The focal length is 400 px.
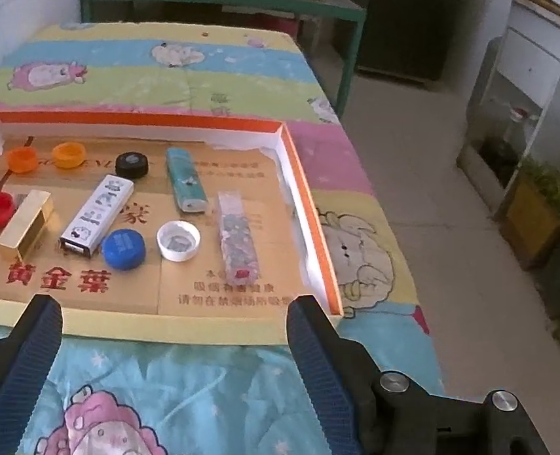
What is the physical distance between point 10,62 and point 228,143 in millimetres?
407

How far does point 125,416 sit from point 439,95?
235.2 cm

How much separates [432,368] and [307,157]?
9.70 inches

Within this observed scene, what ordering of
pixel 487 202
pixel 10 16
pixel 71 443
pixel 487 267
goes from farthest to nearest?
1. pixel 487 202
2. pixel 487 267
3. pixel 10 16
4. pixel 71 443

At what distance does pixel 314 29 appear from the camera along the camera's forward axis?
6.697 feet

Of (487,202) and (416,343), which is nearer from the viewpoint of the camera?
(416,343)

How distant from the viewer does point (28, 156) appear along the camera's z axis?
0.319 m

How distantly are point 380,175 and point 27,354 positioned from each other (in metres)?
1.403

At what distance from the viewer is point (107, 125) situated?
1.180ft

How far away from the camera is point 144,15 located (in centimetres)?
157.0

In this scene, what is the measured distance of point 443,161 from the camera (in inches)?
61.85

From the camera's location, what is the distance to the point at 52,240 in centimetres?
26.6

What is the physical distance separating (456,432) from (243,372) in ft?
0.580

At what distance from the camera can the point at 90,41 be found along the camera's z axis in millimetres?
576

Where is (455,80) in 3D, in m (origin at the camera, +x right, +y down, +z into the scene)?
(1.101, -0.830, 2.161)

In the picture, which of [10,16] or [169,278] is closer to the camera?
[169,278]

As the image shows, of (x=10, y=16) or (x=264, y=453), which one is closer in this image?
(x=264, y=453)

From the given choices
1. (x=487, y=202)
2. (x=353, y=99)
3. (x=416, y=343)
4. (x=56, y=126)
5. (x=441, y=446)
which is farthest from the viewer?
(x=353, y=99)

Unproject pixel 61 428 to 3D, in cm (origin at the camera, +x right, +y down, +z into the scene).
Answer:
(-11.2, 11.5, 17.9)

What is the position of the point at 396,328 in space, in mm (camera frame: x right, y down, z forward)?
(88, 73, 283)

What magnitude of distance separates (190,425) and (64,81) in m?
0.462

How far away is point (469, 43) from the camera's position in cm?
198.6

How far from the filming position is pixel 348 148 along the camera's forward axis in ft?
1.482
